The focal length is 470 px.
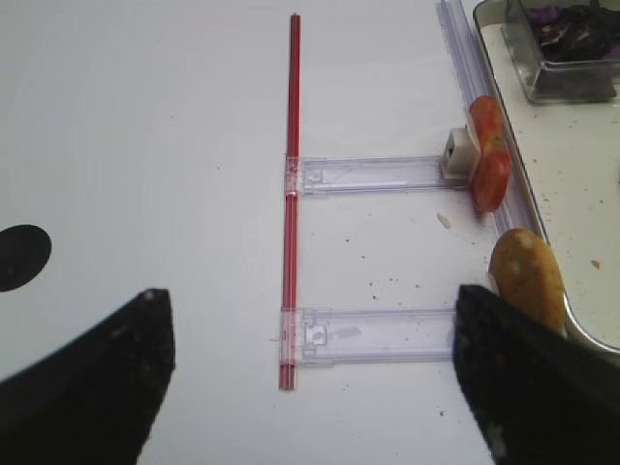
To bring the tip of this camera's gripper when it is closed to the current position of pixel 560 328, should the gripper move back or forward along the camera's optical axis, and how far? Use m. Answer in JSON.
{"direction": "forward", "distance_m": 0.123}

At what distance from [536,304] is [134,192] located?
0.32 meters

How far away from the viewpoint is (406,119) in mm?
439

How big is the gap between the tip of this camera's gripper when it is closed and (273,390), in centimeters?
21.5

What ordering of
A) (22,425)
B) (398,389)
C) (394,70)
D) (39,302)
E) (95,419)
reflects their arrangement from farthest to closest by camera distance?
(394,70) → (39,302) → (398,389) → (95,419) → (22,425)

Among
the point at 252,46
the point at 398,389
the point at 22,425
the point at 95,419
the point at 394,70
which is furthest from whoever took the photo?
the point at 252,46

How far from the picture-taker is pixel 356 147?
42.3 cm

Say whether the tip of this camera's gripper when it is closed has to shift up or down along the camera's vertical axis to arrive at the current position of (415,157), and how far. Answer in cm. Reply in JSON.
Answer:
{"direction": "up", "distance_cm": 7.4}

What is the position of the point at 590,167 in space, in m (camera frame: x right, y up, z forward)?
(0.231, 0.036, 0.396)

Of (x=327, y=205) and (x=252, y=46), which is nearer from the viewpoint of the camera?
(x=327, y=205)

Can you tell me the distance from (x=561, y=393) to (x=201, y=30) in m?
0.53

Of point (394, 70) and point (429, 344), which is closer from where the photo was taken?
point (429, 344)

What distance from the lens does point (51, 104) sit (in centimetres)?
47.6

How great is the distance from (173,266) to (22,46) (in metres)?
0.35

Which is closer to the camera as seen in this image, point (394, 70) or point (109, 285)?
point (109, 285)

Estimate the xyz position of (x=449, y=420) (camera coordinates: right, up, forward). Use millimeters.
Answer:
(87, -132, 299)

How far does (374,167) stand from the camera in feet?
1.35

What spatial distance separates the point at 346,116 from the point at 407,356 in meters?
0.23

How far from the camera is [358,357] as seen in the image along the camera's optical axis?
1.060 feet

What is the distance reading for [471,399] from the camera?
113mm

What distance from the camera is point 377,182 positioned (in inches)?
15.83

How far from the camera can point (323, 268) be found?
361 millimetres

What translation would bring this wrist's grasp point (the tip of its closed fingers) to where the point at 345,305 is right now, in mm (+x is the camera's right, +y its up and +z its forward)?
(24, -41, 223)

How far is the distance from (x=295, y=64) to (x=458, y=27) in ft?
0.58

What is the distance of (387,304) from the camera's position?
0.34 meters

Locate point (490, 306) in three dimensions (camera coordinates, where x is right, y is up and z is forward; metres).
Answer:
(0.038, -0.021, 0.102)

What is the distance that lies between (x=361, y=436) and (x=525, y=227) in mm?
197
